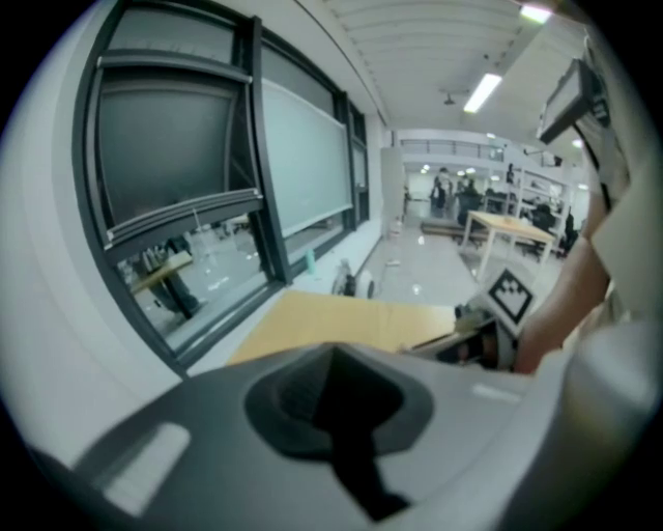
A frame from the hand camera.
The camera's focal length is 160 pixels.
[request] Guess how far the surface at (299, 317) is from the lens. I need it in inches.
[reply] 16.5
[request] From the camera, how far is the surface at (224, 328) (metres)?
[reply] 0.762
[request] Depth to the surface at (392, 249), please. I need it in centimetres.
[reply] 241.3
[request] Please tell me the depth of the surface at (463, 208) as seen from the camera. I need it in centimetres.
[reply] 252.6
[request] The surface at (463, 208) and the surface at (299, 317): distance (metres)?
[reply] 3.689
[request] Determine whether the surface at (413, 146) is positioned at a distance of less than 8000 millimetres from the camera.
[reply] Yep.
